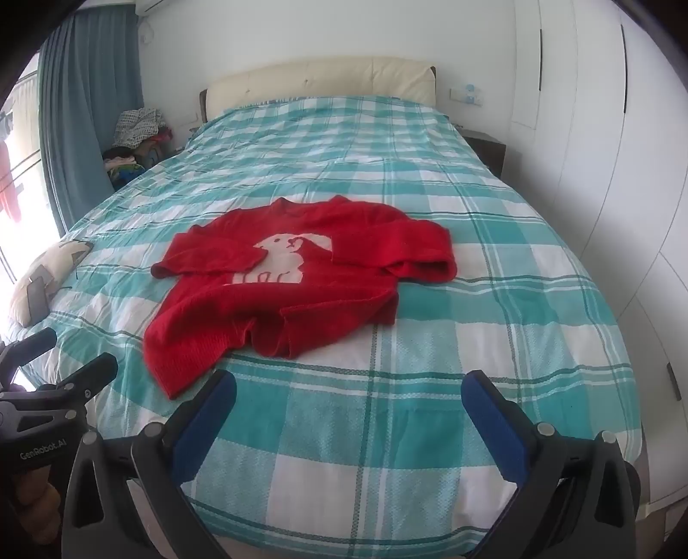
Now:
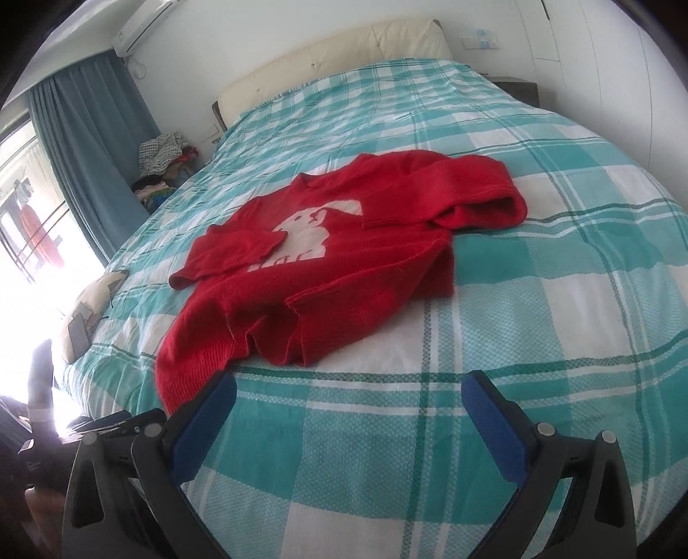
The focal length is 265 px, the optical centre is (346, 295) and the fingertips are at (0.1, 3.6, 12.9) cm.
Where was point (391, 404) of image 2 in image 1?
[349, 388]
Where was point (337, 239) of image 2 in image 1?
[311, 268]
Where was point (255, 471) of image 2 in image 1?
[247, 434]
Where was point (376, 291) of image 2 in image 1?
[344, 315]
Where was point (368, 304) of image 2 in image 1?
[337, 322]
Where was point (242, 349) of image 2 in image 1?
[239, 342]
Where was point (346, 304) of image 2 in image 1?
[323, 320]
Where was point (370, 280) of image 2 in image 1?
[341, 307]
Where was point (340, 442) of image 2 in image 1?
[314, 411]
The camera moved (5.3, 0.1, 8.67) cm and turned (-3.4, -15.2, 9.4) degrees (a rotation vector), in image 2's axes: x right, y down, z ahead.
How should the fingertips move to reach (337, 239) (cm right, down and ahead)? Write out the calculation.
In image 1: (311, 268)
Lens distortion: small
Without the rotation = (311, 268) rotated by (3.4, 15.2, -9.4) degrees = (376, 252)
Disparity in x = 376 − 337 = 39 px
Pixels from centre = 376 − 346 = 30 px
Depth = (focal length × move right − pixels from centre × move ahead) / disparity = (265 × 5.3 − 30 × 8.67) / 39 = (1404.5 − 260.1) / 39 = 1144.4 / 39 = 29.3 cm
Right of the camera = (x − centre x) × depth / focal length = (337 − 346) × 29.3 / 265 = -1.0 cm
Down from the camera = (y − centre y) × depth / focal length = (239 − 295) × 29.3 / 265 = -6.2 cm
Offset = (right, down, depth) − fingertips = (-1.0, -6.2, 29.3) − (0.1, 3.6, 12.9) = (-1.1, -9.8, 16.4) cm
Would the fingertips close on that exact spot? no
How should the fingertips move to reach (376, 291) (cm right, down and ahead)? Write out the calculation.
In image 1: (344, 315)
Lens distortion: small
Without the rotation = (344, 315) rotated by (3.4, 15.2, -9.4) degrees = (418, 294)
Disparity in x = 418 − 376 = 42 px
Pixels from centre = 418 − 346 = 72 px
Depth = (focal length × move right − pixels from centre × move ahead) / disparity = (265 × 5.3 − 72 × 8.67) / 42 = (1404.5 − 624.24) / 42 = 780.26 / 42 = 18.6 cm
Right of the camera = (x − centre x) × depth / focal length = (376 − 346) × 18.6 / 265 = 2.1 cm
Down from the camera = (y − centre y) × depth / focal length = (291 − 295) × 18.6 / 265 = -0.3 cm
Offset = (right, down, depth) − fingertips = (2.1, -0.3, 18.6) − (0.1, 3.6, 12.9) = (2.0, -3.9, 5.7) cm
Would the fingertips close on that exact spot? no
